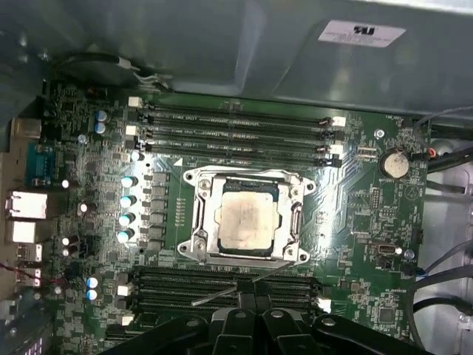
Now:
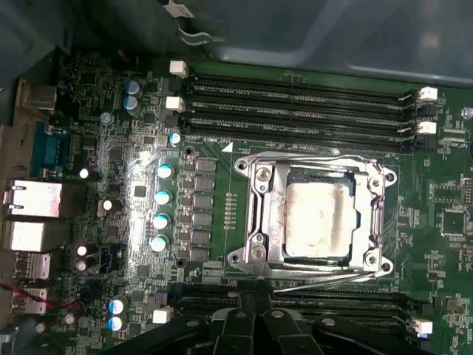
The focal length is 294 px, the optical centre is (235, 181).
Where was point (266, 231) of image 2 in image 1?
[206, 229]
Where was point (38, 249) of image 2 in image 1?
[32, 241]
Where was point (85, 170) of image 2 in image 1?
[66, 181]
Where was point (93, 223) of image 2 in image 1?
[75, 220]
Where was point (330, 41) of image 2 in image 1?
[252, 83]
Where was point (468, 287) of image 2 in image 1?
[370, 273]
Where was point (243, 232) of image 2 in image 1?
[190, 228]
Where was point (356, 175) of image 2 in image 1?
[279, 185]
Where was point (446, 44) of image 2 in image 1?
[340, 88]
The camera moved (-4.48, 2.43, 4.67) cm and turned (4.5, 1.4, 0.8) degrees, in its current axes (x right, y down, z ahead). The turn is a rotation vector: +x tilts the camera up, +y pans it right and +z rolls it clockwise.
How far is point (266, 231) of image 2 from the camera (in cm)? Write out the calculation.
Same point in image 1: (206, 229)
Lens distortion: small
With the camera's turn undone = (206, 229) rotated by (-4.5, -1.4, -0.8) degrees = (199, 254)
Parallax in x = 199 - 266 = -67 px
Pixels from centre = 199 - 235 = -36 px
Depth = (focal length * move right - pixels from centre * move ahead) / parallax = (294 * (-4.48) - (-36) * 4.67) / (-67) = (-1317.12 - (-168.12)) / (-67) = -1149 / (-67) = 17.1 cm
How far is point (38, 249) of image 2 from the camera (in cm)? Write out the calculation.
Same point in image 1: (32, 241)
Lens distortion: small
With the camera's turn undone = (32, 241) rotated by (-4.5, -1.4, -0.8) degrees = (18, 270)
Parallax in y = 270 - 249 = 21 px
Pixels from centre = 270 - 181 = 89 px
Depth = (focal length * move down - pixels from centre * move ahead) / parallax = (294 * 2.43 - 89 * 4.67) / 21 = (714.42 - 415.63) / 21 = 298.79 / 21 = 14.2 cm
